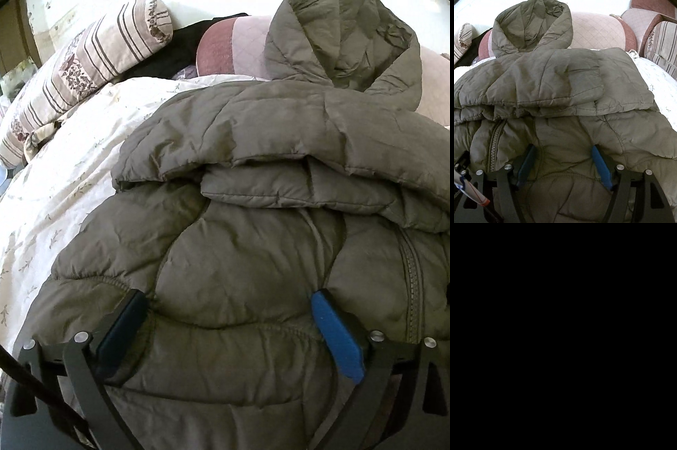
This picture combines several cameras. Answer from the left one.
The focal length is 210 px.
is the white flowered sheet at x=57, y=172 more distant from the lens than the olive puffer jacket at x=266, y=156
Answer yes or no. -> yes
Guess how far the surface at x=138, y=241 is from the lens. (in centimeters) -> 13.1
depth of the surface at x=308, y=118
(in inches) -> 4.5
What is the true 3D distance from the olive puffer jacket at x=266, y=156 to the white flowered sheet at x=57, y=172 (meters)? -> 0.401
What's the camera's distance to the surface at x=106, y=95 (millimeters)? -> 443
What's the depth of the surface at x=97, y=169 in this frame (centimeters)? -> 26.5
